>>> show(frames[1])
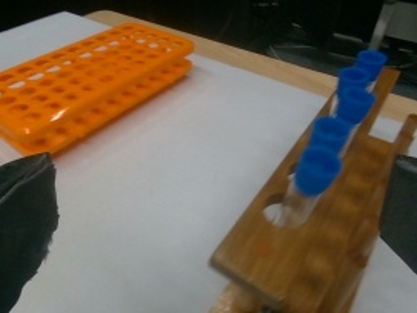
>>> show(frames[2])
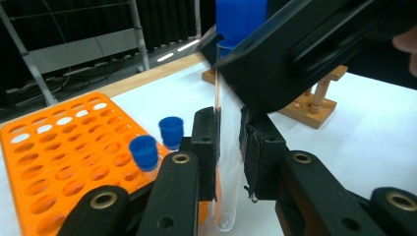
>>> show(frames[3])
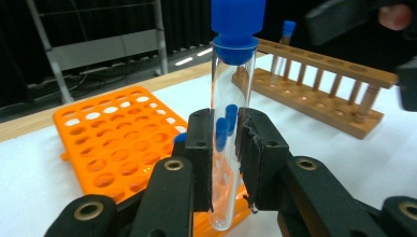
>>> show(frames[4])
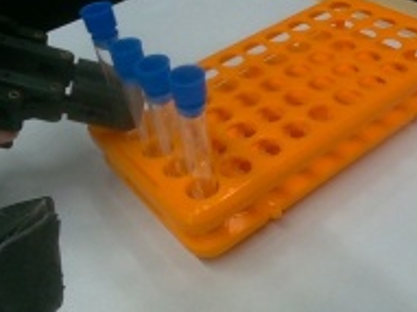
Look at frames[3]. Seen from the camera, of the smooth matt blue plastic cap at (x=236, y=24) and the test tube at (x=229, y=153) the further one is the test tube.
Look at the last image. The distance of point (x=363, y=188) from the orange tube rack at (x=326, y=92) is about 0.066 m.
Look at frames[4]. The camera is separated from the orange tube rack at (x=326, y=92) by 0.299 m.
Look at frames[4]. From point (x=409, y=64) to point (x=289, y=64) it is 0.079 m.
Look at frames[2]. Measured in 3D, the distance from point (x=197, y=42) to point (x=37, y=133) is 2.483 m.
